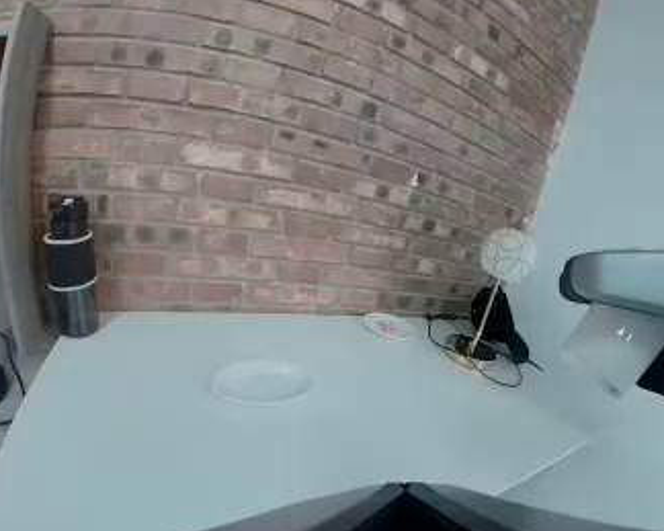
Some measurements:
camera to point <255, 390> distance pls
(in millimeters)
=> 494
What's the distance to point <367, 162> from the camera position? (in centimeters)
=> 76.1
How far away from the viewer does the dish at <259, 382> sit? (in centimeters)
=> 51.8
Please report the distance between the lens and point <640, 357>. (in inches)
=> 4.3
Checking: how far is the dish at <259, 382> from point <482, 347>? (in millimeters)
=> 590
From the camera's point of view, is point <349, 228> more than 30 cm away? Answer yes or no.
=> yes
